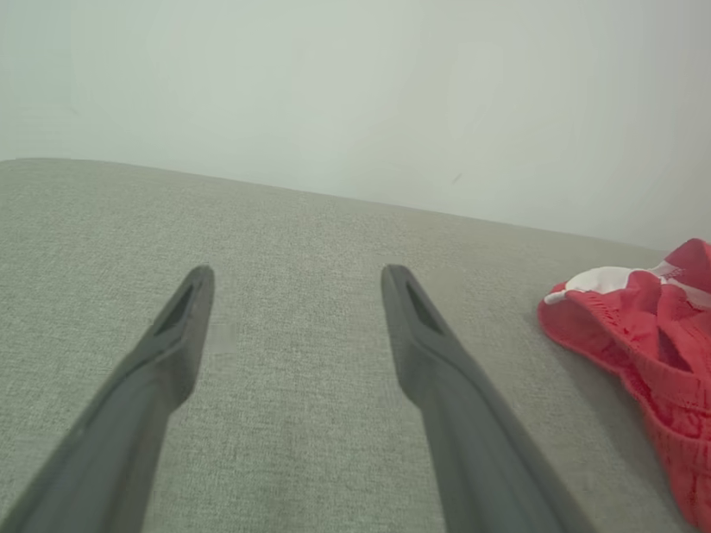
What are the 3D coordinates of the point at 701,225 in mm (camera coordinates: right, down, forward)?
(569, -68, 756)

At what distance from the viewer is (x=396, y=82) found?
585 millimetres

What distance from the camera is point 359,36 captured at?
0.550 meters

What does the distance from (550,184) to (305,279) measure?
52.9 cm

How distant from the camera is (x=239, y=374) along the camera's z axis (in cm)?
22.1

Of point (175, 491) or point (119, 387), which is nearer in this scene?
point (119, 387)

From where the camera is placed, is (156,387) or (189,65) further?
(189,65)

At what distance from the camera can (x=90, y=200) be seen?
34.4cm

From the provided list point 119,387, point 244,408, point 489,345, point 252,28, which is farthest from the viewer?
point 252,28

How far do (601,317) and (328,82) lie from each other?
45.1 cm

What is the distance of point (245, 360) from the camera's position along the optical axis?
0.750ft

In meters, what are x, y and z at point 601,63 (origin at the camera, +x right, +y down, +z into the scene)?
(0.332, -0.276, 0.608)

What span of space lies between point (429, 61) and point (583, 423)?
48.8 cm

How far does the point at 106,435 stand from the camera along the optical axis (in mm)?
60

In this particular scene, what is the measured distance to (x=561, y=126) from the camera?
645 millimetres

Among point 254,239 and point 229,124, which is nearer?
point 254,239

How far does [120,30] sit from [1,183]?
27.8 cm

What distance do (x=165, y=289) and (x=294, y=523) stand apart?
0.162m

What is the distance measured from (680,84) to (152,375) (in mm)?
798

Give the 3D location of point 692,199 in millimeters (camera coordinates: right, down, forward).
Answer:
(535, -107, 730)

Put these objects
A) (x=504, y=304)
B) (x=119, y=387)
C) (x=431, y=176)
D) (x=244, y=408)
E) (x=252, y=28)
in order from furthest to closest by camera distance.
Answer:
(x=431, y=176)
(x=252, y=28)
(x=504, y=304)
(x=244, y=408)
(x=119, y=387)

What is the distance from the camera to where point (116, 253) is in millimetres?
282

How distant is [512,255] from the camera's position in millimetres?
421
